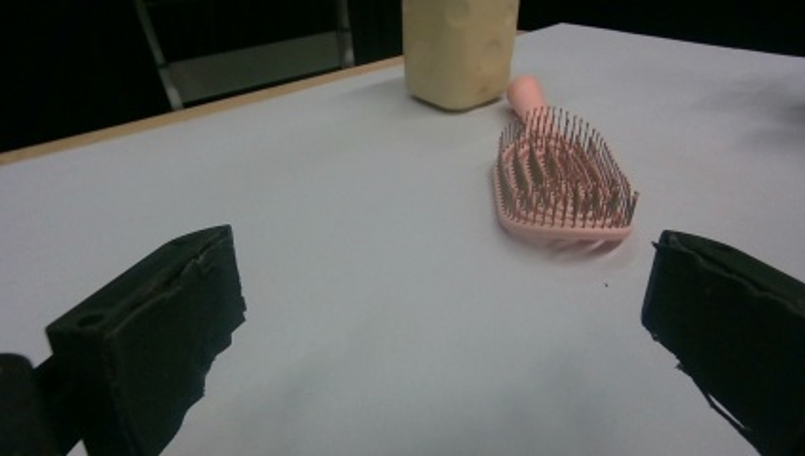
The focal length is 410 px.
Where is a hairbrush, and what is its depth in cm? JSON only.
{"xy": [561, 181], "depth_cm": 25.4}
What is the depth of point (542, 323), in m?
0.184
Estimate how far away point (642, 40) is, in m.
0.563
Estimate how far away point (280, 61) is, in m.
1.804
